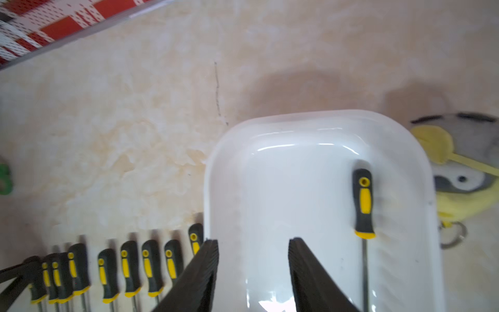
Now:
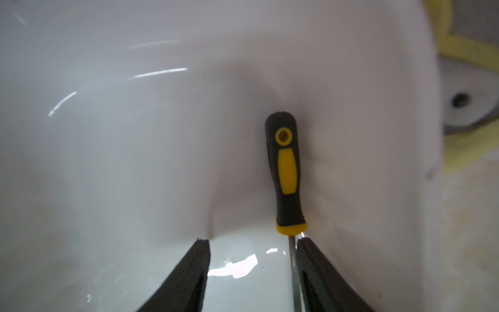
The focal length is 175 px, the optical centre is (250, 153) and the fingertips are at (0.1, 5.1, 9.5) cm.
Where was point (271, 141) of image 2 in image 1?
[356, 183]
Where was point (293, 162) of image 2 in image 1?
[369, 196]
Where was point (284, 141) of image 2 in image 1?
[364, 184]
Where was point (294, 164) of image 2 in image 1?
[370, 197]
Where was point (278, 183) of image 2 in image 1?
[359, 206]
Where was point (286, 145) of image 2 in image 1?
[365, 186]
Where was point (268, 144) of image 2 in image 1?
[354, 185]
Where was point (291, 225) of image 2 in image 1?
[365, 232]
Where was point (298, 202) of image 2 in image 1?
[370, 219]
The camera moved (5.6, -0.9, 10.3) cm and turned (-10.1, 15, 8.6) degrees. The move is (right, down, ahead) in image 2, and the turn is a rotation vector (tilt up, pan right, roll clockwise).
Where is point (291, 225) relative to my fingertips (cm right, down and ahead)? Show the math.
In image 1: (365, 232)
Lens distortion: small
With the camera's turn undone = (365, 232) rotated by (10.1, -15, -8.6) degrees = (311, 179)
Parallax in y = 179 - 225 = -46 px
Pixels from centre = 179 - 153 = 26 px
Depth = (focal length × move down - pixels from centre × move ahead) / parallax = (175 × (-0.9) - 26 × 10.3) / (-46) = (-157.5 - 267.8) / (-46) = -425.3 / (-46) = 9.2 cm
Right of the camera ≈ 2.2 cm
Down from the camera ≈ 3.5 cm
From the fingertips = (right, down, depth) - fingertips = (2.2, 3.5, 9.2) - (0.1, 5.1, 9.5) = (2.1, -1.6, -0.3) cm
Would closing now pinch that exact spot? maybe
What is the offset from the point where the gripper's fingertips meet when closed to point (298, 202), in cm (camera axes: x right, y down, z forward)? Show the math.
In image 1: (370, 219)
Lens distortion: small, but non-square pixels can throw off triangulation
Estimated depth ≈ 9.4 cm
Right of the camera ≈ 2.6 cm
Down from the camera ≈ 2.4 cm
From the fingertips = (right, down, depth) - fingertips = (2.6, 2.4, 9.4) - (0.1, 5.1, 9.5) = (2.5, -2.7, -0.1) cm
Would closing now pinch that exact spot? no
